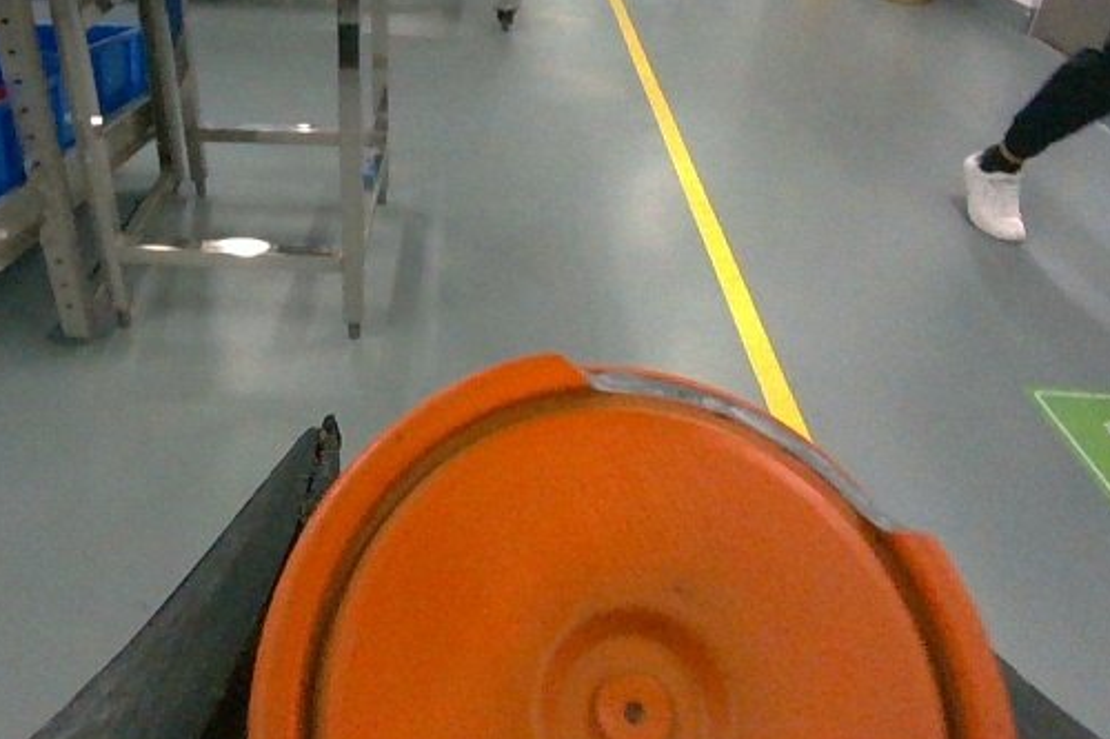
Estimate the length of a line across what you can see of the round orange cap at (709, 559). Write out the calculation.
Actual span ≈ 5.3 cm
Endpoints: (289, 559), (951, 559)
Span in pixels = 951 - 289 = 662 px
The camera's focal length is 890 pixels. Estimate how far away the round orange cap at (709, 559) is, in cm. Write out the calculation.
Distance from the camera = focal length · actual span / span in pixels = 890 · 5.3 / 662 = 7.1 cm
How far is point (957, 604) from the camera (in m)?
0.07
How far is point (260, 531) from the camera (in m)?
0.08
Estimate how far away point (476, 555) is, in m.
0.07
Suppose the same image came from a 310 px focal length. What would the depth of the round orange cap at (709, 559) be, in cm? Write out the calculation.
Distance from the camera = focal length · actual span / span in pixels = 310 · 5.3 / 662 = 2.5 cm
